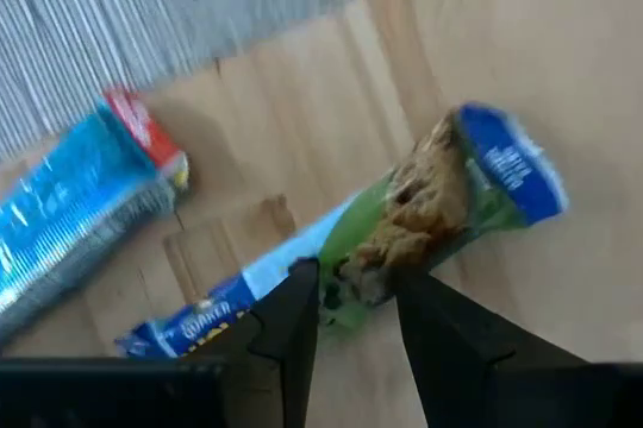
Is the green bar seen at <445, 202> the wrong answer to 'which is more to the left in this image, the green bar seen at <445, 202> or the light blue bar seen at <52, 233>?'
yes

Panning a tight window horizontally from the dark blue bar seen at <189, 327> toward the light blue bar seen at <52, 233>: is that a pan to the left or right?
left

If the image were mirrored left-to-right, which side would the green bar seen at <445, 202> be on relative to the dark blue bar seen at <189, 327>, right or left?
left

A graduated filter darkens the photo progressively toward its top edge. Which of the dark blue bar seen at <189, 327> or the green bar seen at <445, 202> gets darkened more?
the green bar

